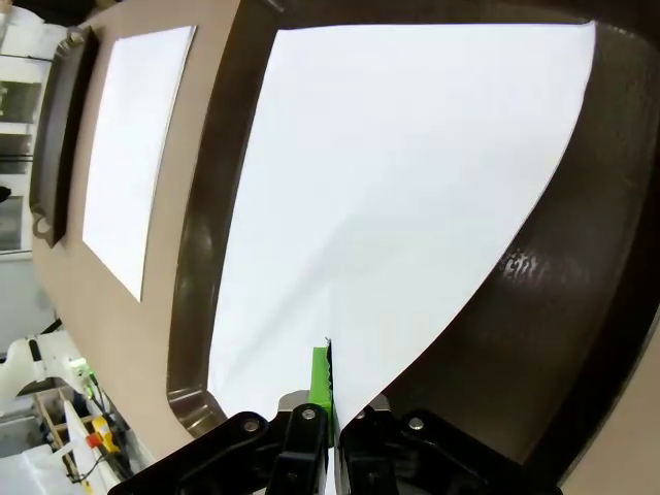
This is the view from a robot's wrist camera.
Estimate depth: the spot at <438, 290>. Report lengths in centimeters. 18.4 centimeters
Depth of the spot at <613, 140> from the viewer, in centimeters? 12.8 centimeters
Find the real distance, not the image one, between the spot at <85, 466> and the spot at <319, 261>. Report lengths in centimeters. 128.9 centimeters
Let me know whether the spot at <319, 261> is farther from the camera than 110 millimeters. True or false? true
